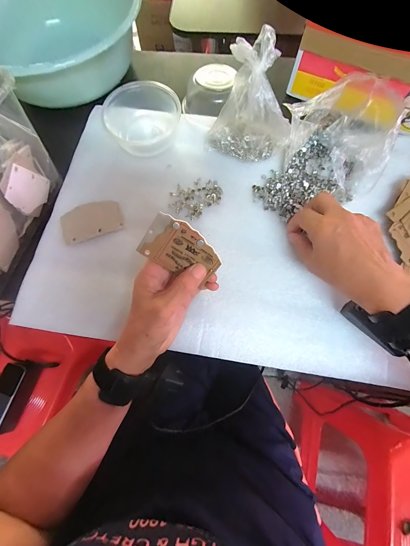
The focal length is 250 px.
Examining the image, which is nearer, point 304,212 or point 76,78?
point 304,212

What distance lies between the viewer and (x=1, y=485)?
0.799 feet

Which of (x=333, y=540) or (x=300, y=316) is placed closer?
(x=300, y=316)

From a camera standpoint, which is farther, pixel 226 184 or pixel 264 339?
pixel 226 184

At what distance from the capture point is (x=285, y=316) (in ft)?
1.013

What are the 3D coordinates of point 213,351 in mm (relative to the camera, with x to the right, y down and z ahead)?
(10, 96, 301)

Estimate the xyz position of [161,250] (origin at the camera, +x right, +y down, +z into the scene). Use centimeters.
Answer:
(-4.6, -2.4, 26.3)

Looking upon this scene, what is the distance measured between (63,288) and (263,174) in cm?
32.6

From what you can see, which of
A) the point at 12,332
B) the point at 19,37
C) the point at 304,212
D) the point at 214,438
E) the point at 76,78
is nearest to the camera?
the point at 304,212

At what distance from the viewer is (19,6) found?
0.419m

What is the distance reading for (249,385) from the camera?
442 mm

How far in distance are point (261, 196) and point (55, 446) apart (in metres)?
0.388

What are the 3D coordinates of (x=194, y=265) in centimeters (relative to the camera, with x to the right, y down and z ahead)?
(-1.1, -0.8, 26.8)

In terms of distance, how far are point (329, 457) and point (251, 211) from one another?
102.5 cm

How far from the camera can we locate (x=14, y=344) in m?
0.591

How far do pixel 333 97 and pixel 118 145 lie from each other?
11.78 inches

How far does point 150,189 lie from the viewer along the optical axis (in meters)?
0.364

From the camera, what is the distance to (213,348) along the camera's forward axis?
0.302 meters

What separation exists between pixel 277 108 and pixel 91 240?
0.994ft

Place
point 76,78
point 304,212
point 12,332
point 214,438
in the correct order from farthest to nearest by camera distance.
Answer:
point 12,332 > point 76,78 > point 214,438 > point 304,212

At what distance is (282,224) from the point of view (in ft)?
1.126

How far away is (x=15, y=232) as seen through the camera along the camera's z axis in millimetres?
337

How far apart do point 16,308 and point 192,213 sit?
0.859 feet
